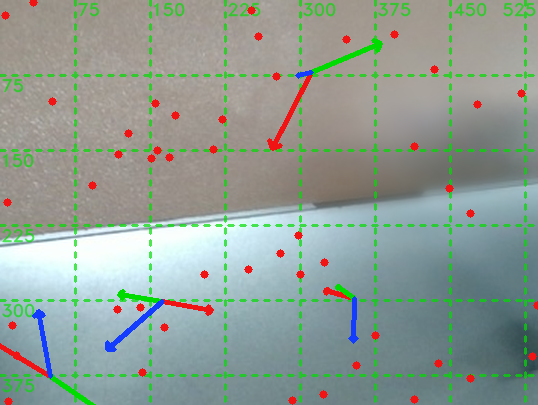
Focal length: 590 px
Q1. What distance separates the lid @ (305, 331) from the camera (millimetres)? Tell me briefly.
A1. The lid @ (305, 331) appears at a camera distance of 196mm.

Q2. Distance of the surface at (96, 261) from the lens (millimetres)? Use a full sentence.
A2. Relative to the camera, the surface at (96, 261) sits at a depth of 160mm.

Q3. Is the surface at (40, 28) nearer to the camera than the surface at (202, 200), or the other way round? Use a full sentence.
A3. The surface at (202, 200) and the surface at (40, 28) differ in depth, and the closer of them is the surface at (40, 28).

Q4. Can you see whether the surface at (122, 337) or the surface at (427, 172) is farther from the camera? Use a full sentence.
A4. Between the surface at (122, 337) and the surface at (427, 172), the object deeper in the scene is the surface at (427, 172).

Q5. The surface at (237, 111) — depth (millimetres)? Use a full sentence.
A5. The range from the camera to the surface at (237, 111) is 192mm.

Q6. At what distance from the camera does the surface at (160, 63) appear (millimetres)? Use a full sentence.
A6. From where the picture was taken, the surface at (160, 63) is about 178mm away.

